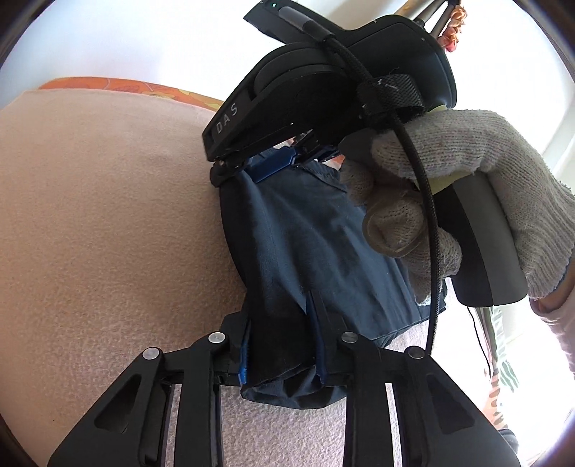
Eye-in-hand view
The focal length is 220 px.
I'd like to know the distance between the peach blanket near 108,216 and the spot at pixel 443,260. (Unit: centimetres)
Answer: Around 20.0 cm
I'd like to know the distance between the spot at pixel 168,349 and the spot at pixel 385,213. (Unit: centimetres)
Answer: Around 12.8 cm
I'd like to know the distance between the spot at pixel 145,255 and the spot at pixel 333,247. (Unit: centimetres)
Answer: Around 15.9 cm
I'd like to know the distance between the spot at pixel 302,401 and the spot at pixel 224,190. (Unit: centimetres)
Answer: Around 16.5 cm
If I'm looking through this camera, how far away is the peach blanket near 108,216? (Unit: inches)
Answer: Around 4.6 in
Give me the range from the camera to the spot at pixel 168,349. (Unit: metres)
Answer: Around 0.097 m
